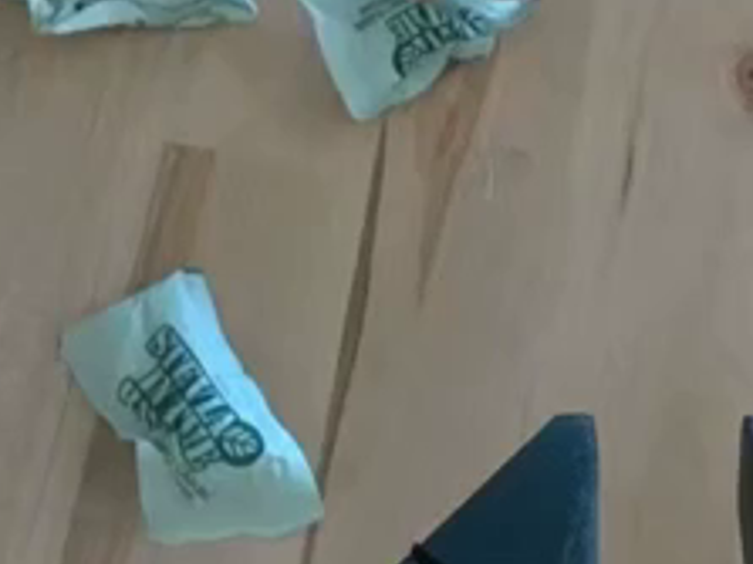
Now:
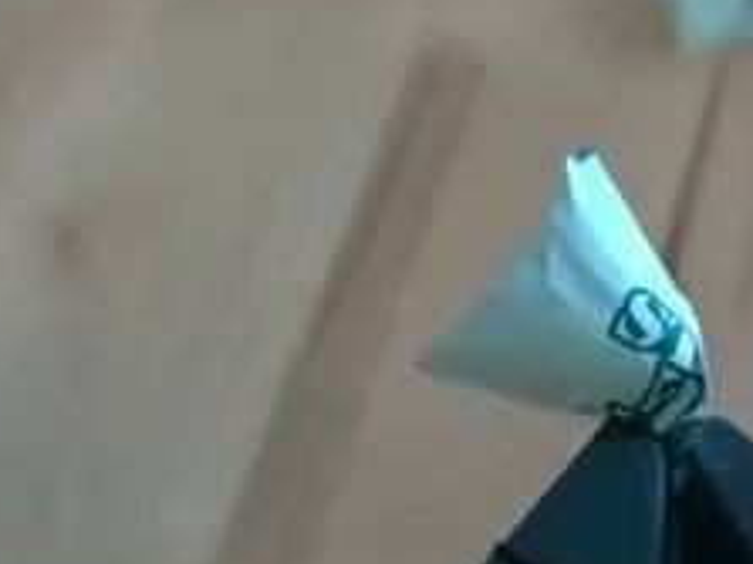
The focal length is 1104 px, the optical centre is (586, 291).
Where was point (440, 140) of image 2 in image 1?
[186, 212]
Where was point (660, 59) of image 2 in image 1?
[337, 131]
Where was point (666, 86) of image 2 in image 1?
[344, 150]
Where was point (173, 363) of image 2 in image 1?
[15, 394]
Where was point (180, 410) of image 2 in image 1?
[25, 425]
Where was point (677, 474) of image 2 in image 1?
on the gripper
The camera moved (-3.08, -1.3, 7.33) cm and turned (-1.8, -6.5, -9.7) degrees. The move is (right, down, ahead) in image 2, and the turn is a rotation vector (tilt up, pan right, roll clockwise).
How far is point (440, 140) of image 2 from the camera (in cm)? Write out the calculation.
In image 1: (186, 212)
Lens distortion: small
Without the rotation = (186, 212) rotated by (1.8, 6.5, 9.7) degrees = (342, 126)
Parallax in x = 342 - 440 = -98 px
Pixels from centre = 342 - 586 = -244 px
Depth = (focal length * move right - pixels from centre * move ahead) / parallax = (1104 * (-3.08) - (-244) * 7.33) / (-98) = (-3400.32 - (-1788.52)) / (-98) = -1611.8 / (-98) = 16.4 cm
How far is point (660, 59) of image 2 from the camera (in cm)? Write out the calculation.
In image 1: (337, 131)
Lens distortion: small
Without the rotation = (337, 131) rotated by (1.8, 6.5, 9.7) degrees = (497, 70)
Parallax in x = 497 - 660 = -163 px
Pixels from centre = 497 - 586 = -89 px
Depth = (focal length * move right - pixels from centre * move ahead) / parallax = (1104 * (-3.08) - (-89) * 7.33) / (-163) = (-3400.32 - (-652.37)) / (-163) = -2747.95 / (-163) = 16.9 cm
